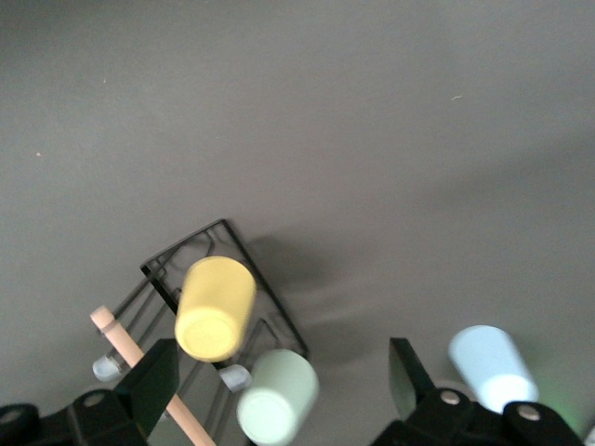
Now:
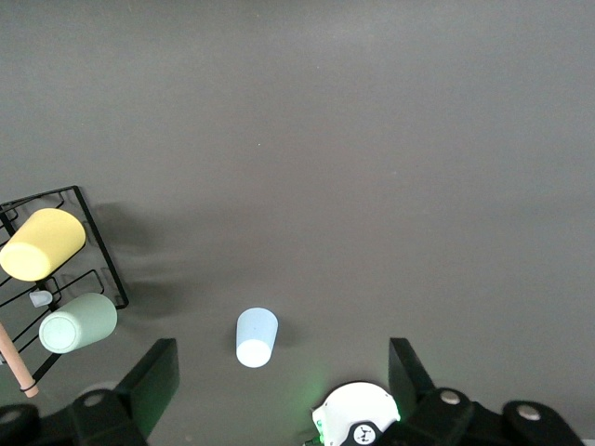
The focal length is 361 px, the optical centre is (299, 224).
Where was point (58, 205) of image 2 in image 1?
[208, 249]
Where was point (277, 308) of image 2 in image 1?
[501, 320]
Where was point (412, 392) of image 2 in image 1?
on the gripper
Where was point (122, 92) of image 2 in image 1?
[260, 79]
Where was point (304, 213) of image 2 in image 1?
[533, 181]
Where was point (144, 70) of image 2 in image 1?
[284, 39]
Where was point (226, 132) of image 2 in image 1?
[407, 94]
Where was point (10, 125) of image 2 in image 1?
[137, 164]
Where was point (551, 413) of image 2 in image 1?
on the gripper
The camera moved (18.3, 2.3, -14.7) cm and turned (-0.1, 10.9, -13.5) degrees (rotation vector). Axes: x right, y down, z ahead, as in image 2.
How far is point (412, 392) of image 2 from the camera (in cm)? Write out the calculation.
Same point in image 1: it moves with the camera, so can't triangulate
Estimated depth ≈ 11.5 cm
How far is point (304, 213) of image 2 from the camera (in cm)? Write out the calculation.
Same point in image 1: (533, 181)
Lens distortion: small
Corrected for the turn = (533, 181) rotated by (0.1, -10.9, 13.5) degrees = (449, 227)
Disparity in x = 449 - 304 = 145 px
Pixels from centre = 449 - 299 = 150 px
Depth = (focal length * move right - pixels from centre * move ahead) / disparity = (361 * 18.3 - 150 * (-14.7)) / 145 = (6606.3 - (-2205)) / 145 = 8811.3 / 145 = 60.8 cm
